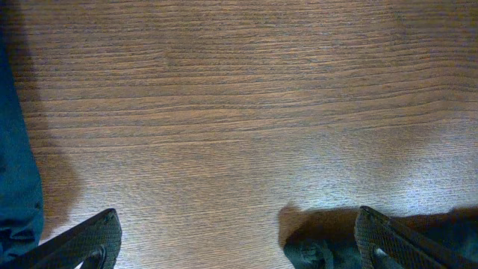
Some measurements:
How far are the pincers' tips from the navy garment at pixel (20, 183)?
Around 14.2 centimeters.
